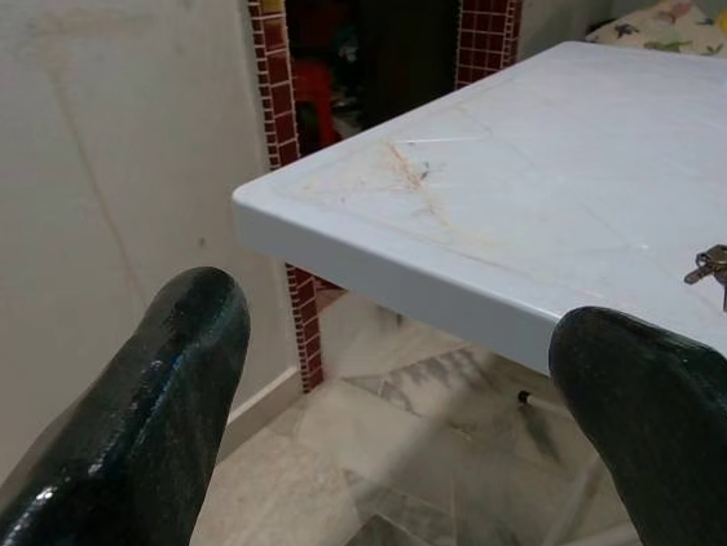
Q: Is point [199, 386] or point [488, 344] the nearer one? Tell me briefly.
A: Closer: point [199, 386]
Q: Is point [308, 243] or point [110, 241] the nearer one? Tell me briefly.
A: Closer: point [308, 243]
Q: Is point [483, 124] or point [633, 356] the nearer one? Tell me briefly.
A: Closer: point [633, 356]
